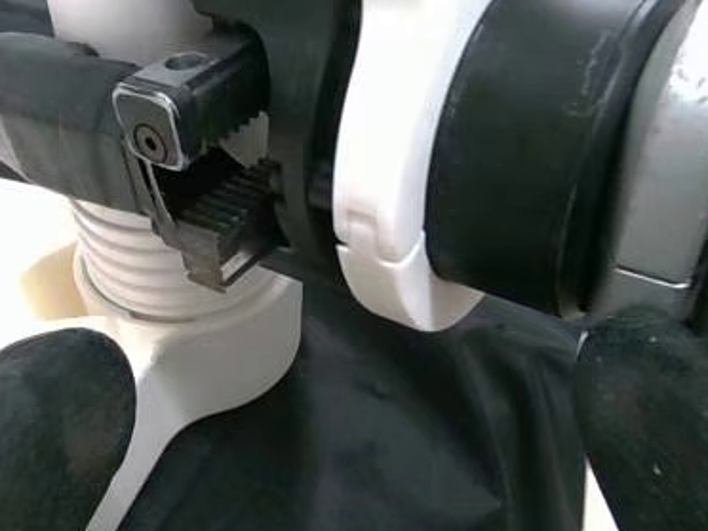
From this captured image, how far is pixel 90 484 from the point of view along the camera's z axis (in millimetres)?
81

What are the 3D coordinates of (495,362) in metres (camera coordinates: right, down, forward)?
(0.032, 0.023, 0.183)

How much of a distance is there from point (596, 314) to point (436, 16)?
0.04 meters

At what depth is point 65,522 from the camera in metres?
0.07

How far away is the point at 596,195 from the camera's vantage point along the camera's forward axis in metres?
0.10

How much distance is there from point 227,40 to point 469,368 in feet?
0.33

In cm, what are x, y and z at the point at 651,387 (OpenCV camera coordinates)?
(3.0, 1.2, 8.1)

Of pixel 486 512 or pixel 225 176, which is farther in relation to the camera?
pixel 486 512

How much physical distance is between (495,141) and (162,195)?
4.7 cm

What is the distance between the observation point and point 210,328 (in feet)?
0.52

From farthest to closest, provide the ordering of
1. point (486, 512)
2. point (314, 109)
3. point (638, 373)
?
point (486, 512)
point (314, 109)
point (638, 373)

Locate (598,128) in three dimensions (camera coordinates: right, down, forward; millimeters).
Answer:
(28, -16, 92)

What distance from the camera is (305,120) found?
0.10 meters

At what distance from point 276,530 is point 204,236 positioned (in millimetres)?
70

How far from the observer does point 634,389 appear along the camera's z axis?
0.08 m

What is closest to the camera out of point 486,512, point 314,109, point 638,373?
point 638,373

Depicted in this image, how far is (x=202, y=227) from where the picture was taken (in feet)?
0.36

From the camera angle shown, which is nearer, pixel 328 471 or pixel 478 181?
pixel 478 181

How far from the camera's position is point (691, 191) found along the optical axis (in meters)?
0.09

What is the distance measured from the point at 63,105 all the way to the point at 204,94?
30 millimetres

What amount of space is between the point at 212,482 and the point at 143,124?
0.09m

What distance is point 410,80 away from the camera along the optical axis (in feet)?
0.31

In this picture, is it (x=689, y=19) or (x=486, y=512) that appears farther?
(x=486, y=512)
